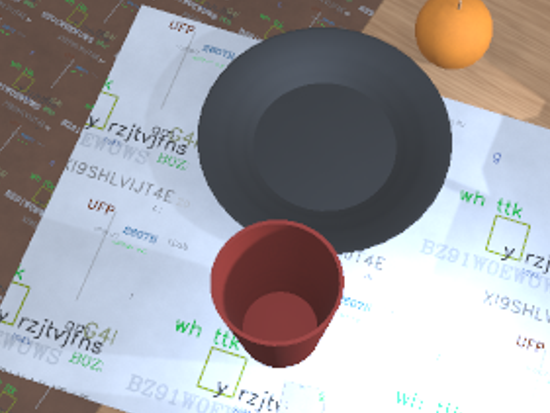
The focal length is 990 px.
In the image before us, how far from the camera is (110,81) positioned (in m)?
0.870

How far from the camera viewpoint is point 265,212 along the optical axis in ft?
2.634

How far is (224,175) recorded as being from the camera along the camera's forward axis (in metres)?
0.814

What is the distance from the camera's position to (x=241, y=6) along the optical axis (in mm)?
2036

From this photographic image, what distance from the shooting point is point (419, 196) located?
2.628 feet

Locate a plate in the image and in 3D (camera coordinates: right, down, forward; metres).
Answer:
(325, 136), at (0.043, -0.058, 0.840)
